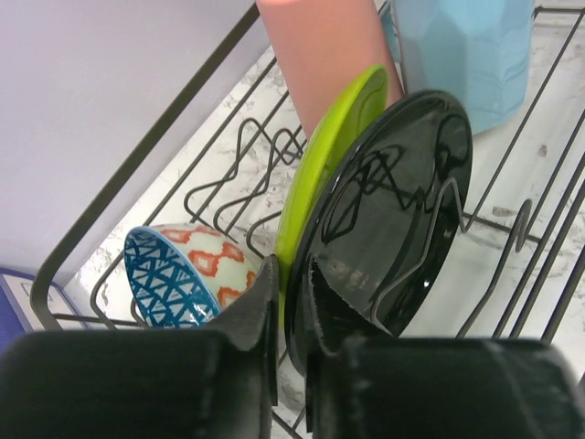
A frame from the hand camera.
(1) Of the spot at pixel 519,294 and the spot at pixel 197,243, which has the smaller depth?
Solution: the spot at pixel 197,243
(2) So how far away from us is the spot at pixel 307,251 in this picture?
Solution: 12.3 centimeters
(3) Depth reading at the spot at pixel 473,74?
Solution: 21.2 centimeters
